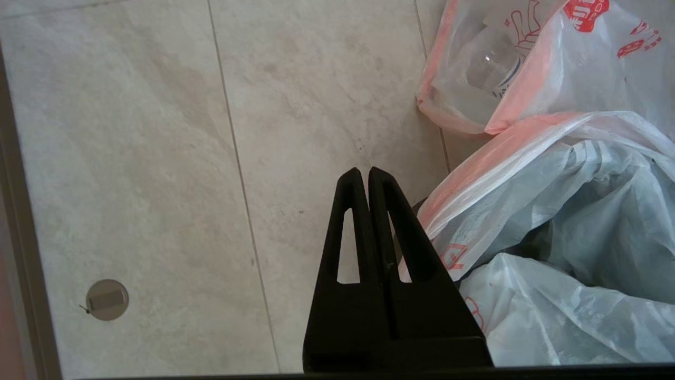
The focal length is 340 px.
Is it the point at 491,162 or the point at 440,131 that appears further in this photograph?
the point at 440,131

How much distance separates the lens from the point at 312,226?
52.0 centimetres

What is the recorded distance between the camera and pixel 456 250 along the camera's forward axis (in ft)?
0.78

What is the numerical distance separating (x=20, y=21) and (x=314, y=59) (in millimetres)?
449

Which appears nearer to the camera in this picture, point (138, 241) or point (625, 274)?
point (625, 274)

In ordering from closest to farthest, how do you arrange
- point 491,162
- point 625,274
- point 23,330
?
point 491,162 < point 625,274 < point 23,330

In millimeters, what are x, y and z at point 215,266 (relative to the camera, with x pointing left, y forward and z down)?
(184, 511, 107)

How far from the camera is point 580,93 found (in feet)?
0.84

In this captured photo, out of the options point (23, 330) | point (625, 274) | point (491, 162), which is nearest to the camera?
point (491, 162)

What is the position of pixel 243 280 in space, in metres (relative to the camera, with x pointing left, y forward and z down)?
(0.142, 0.511, 0.127)

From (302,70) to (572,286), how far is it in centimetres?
43.4

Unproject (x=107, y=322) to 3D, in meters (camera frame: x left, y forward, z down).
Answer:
(0.344, 0.506, 0.190)

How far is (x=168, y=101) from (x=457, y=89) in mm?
425

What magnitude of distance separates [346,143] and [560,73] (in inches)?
12.61

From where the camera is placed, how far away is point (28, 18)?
0.52 meters

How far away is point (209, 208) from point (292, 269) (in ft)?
0.51

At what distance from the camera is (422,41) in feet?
1.70

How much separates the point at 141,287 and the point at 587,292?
551 mm

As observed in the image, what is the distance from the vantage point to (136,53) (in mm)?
518

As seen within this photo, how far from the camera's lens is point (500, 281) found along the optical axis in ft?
1.02

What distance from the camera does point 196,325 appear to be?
50.6cm

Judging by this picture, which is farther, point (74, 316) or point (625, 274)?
point (74, 316)

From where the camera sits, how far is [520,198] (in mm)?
240
